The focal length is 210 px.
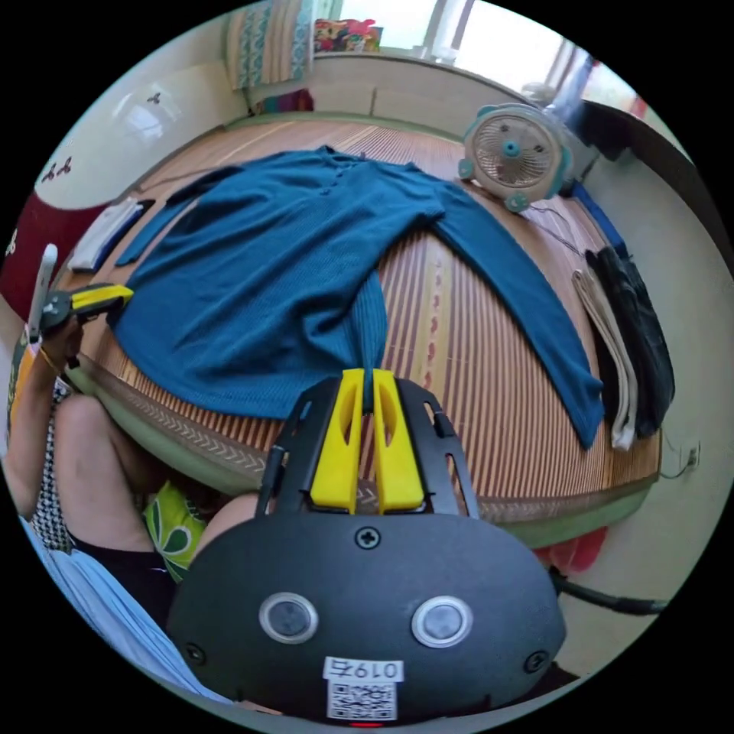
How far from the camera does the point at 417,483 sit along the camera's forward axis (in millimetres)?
64

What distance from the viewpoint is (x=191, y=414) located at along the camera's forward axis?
210 mm

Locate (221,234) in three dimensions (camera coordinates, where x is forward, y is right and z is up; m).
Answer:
(0.273, -0.258, 0.242)

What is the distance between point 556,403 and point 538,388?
4.5cm

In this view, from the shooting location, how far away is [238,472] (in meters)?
0.20

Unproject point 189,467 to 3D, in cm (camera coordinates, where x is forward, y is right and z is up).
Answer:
(21.7, -25.2, -13.1)

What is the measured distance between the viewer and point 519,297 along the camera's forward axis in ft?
0.95

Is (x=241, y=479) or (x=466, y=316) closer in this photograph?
(x=241, y=479)

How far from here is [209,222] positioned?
284 mm

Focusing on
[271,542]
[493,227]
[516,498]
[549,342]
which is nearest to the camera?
[271,542]

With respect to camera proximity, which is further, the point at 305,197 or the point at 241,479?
the point at 305,197

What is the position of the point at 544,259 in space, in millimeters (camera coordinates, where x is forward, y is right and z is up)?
(357, 407, 265)

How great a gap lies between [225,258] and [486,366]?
0.42 meters

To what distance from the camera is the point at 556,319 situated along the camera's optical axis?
28.8 cm

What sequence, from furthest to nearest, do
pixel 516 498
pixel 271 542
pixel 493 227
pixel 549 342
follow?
1. pixel 493 227
2. pixel 549 342
3. pixel 516 498
4. pixel 271 542

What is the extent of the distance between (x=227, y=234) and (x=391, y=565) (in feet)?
1.45

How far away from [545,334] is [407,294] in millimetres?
237

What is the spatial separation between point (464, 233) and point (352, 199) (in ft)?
0.70

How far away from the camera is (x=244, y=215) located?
292 mm

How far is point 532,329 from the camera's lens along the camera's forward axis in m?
0.27

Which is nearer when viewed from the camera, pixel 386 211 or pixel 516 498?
pixel 516 498

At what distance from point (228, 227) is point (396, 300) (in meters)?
0.33

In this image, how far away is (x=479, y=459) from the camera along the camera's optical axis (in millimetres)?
218
